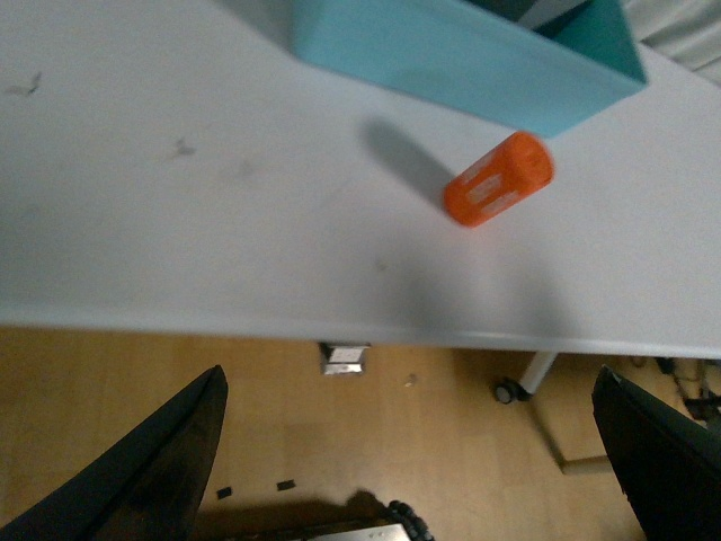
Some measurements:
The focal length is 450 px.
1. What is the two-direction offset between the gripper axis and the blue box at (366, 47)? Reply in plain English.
Go 0.3 cm to the left and 5.0 cm up.
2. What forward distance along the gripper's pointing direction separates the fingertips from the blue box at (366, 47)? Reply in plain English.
Roughly 31.4 cm.
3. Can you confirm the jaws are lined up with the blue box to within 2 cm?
no
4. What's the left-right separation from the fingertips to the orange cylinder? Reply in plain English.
10.1 cm to the right, approximately.
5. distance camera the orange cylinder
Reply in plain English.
31.5 cm.
